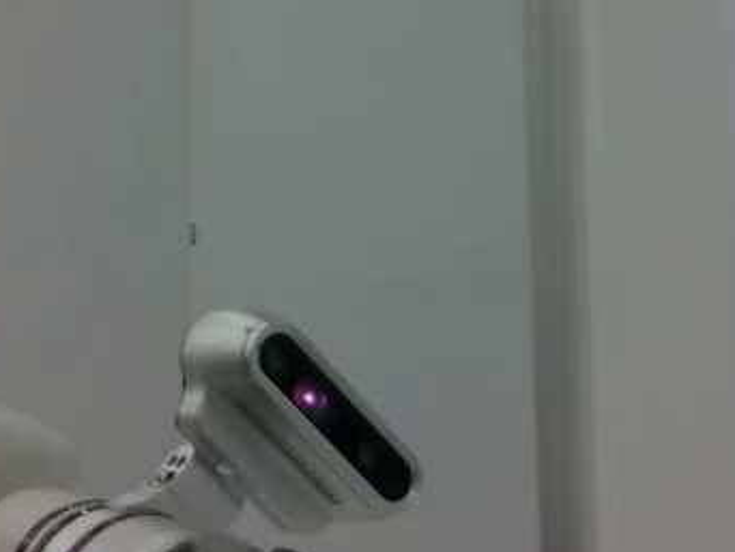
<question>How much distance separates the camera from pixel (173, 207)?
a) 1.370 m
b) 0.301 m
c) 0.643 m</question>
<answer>a) 1.370 m</answer>
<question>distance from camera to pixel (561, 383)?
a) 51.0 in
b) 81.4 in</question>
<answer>a) 51.0 in</answer>
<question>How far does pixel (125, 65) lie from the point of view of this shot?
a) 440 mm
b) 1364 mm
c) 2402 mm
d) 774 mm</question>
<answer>b) 1364 mm</answer>
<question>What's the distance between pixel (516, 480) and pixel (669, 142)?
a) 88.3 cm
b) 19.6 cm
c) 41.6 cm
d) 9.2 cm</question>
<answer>c) 41.6 cm</answer>
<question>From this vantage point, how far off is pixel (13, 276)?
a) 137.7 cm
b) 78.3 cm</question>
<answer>a) 137.7 cm</answer>
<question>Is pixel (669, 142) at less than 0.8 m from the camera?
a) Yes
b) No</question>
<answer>b) No</answer>
